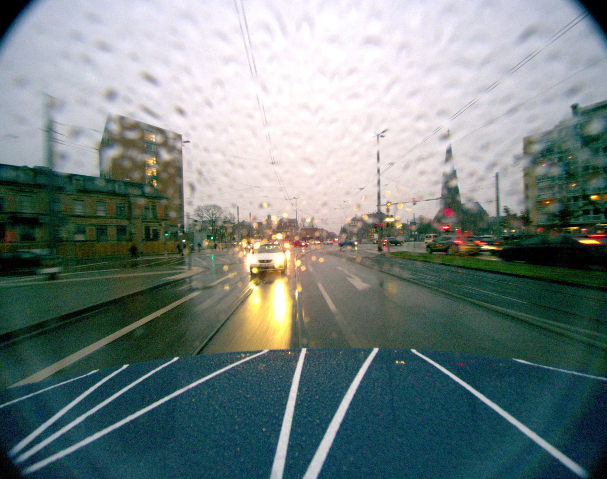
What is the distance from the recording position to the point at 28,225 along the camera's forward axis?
104 ft

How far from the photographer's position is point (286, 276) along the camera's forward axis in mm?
10075

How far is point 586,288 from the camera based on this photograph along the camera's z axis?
5.75 m

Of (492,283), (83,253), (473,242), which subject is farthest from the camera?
(83,253)

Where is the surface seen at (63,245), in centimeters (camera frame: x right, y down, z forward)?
(-3378, 54, 2982)

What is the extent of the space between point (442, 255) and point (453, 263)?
4.30 m

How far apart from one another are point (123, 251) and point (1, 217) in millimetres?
14596

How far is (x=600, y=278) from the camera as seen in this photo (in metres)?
6.96

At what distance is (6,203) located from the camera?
33.8 m

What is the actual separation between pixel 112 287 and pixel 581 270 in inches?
712

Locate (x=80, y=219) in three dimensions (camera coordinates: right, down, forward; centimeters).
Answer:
(-3711, -366, 3529)

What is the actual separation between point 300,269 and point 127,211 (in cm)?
4332

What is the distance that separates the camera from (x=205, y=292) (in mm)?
7593

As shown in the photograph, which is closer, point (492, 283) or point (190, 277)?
point (492, 283)

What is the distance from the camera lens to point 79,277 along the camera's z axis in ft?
40.4

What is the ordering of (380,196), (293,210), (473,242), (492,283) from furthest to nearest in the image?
(293,210) > (380,196) > (473,242) > (492,283)

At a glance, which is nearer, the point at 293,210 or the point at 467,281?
the point at 467,281

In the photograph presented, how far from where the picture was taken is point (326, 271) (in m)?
11.1

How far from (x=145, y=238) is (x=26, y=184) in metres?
16.0

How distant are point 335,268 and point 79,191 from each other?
151ft

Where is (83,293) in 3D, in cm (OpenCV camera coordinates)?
(-788, 182, 758)

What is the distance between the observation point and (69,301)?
6.45 meters
